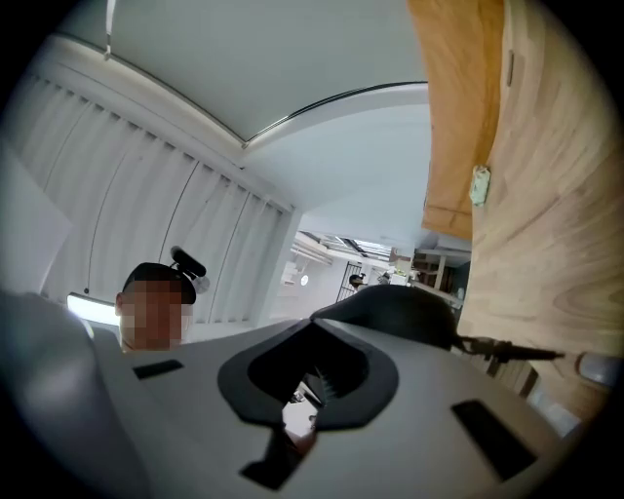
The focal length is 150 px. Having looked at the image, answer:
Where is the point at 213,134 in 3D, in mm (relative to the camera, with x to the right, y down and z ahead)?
(-990, -1118, 1107)

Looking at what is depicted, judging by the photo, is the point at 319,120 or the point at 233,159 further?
the point at 233,159

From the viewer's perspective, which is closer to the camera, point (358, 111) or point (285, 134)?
point (358, 111)

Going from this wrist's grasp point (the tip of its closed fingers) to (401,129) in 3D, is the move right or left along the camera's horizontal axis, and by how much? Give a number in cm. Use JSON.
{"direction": "right", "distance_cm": 43.9}

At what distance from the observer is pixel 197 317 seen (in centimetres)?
156.0

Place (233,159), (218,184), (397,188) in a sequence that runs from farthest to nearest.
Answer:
(218,184)
(233,159)
(397,188)

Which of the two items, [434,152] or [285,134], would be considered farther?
[285,134]

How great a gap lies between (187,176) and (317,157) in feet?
4.652

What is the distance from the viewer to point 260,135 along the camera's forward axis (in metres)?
1.167

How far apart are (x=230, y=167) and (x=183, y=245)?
3.369ft

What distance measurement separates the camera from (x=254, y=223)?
2038 millimetres

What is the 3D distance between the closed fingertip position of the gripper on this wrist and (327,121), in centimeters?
91.6

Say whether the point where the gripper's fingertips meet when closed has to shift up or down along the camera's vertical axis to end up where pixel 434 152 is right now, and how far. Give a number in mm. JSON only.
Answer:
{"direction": "up", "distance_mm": 506}

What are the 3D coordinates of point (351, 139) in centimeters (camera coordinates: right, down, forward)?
(23.4, -60.9, 73.2)

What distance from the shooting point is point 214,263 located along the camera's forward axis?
1.671 m

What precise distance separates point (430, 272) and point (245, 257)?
2542mm

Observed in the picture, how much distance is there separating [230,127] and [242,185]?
0.721m

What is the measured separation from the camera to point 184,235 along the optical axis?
1.346m

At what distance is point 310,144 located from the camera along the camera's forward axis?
88.2 cm

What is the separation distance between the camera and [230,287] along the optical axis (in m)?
1.904

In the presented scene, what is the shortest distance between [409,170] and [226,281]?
2307mm

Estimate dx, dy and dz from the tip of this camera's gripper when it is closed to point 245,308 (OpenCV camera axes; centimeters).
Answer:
(-106.0, 97.9, 204.4)

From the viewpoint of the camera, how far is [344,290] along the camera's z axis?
227.61 inches

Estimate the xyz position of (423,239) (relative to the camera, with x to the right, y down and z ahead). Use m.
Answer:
(1.352, -0.065, 1.518)

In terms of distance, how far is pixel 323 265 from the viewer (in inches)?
251.45

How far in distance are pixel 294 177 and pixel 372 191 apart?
757mm

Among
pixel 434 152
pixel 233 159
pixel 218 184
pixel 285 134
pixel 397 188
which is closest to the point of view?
pixel 434 152
